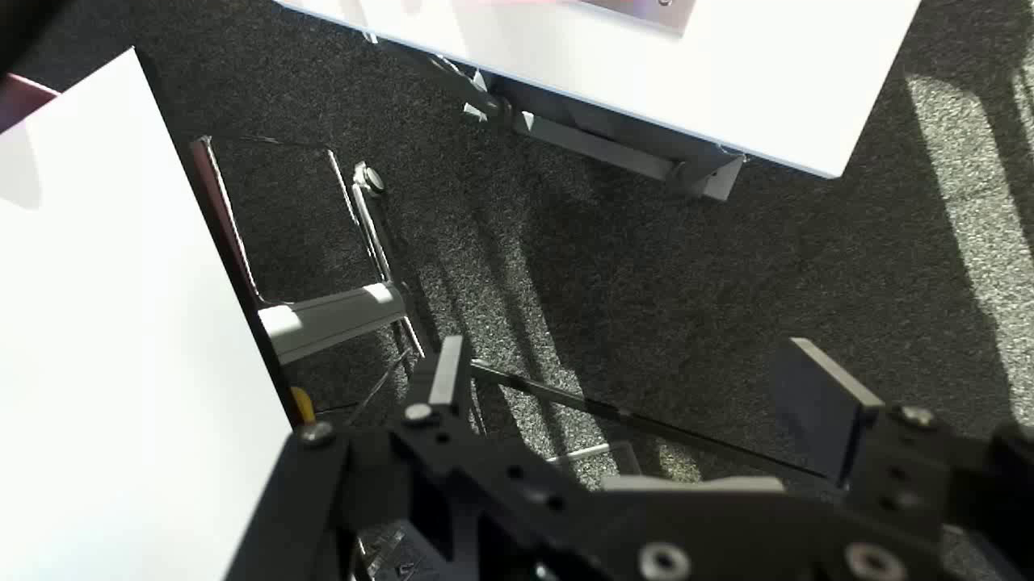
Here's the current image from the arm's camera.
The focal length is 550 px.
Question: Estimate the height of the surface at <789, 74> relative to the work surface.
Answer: 0.0 cm

